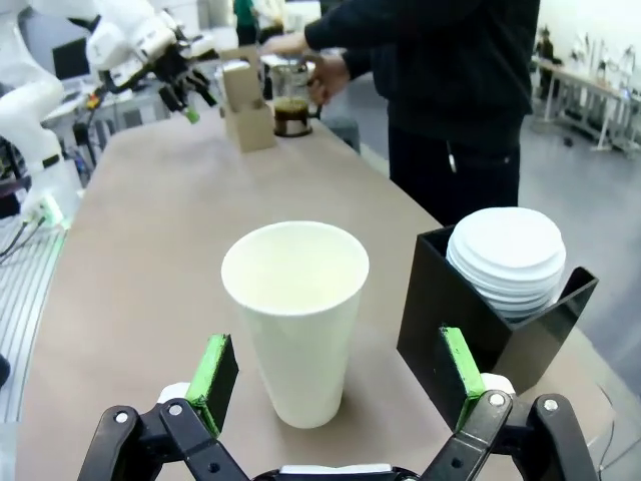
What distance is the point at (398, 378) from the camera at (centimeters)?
32.7 centimeters
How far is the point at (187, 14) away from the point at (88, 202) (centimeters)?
619.2 centimeters
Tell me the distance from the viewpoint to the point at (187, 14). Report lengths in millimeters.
5101 millimeters
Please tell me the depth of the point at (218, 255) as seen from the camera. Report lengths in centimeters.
48.8 centimeters
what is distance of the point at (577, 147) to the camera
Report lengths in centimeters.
353.4 centimeters
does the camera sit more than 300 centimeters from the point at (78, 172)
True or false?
False
